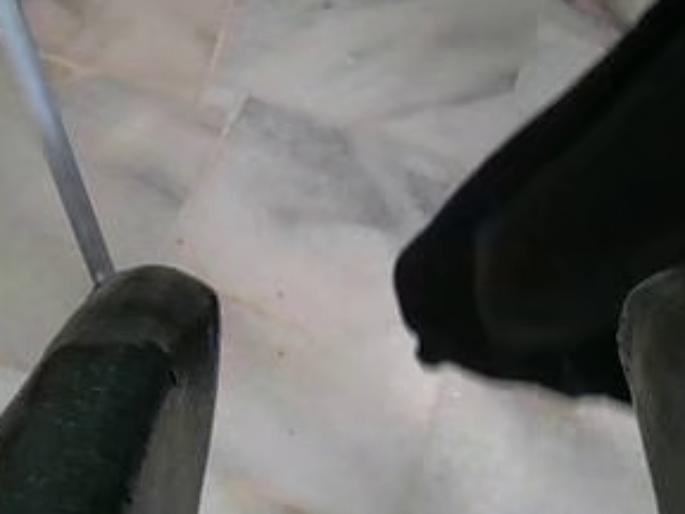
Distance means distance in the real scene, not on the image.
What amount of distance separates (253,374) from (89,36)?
1.238ft

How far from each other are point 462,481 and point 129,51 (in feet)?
1.651

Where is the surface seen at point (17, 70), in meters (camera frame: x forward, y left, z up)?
(0.705, 0.237, 0.137)

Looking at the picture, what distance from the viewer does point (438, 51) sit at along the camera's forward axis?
36.82 inches

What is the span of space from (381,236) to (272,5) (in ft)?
0.892

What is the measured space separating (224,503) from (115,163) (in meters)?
0.321

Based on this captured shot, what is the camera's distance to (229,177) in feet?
2.833

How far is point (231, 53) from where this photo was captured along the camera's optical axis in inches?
36.26

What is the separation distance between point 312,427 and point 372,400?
53 millimetres

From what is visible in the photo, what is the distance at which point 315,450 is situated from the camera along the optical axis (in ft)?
2.494

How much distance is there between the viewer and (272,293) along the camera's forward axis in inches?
32.21

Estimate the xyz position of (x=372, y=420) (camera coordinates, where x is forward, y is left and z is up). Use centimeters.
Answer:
(77.4, -2.5, -13.1)

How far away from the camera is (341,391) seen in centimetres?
78.3

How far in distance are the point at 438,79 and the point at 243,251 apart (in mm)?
258

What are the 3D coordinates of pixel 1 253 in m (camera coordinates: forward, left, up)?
(0.819, 0.289, 0.003)

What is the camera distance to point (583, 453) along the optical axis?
77.4 centimetres

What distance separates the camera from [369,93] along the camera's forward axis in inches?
35.79

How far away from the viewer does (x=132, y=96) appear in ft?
2.934
